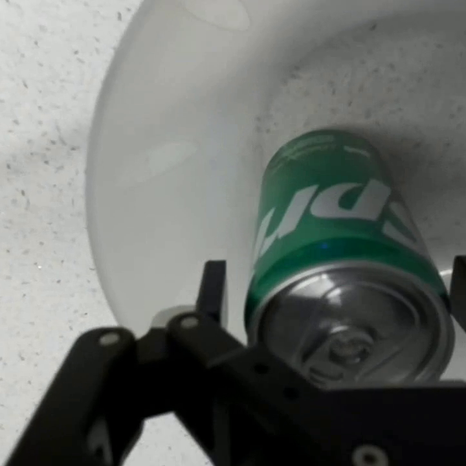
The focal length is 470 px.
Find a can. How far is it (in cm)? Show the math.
Location: (347, 311)
Endpoints: (253, 266), (426, 250)
Apparent size = sqrt((426 - 253)^2 + (266 - 250)^2) = 174 px
Actual size ≈ 5.2 cm
Distance = focal length * actual size / apparent size = 470 * 5.2 / 174 = 14.0 cm
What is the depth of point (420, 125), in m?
0.20
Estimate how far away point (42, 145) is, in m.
0.22
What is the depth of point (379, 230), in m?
0.14
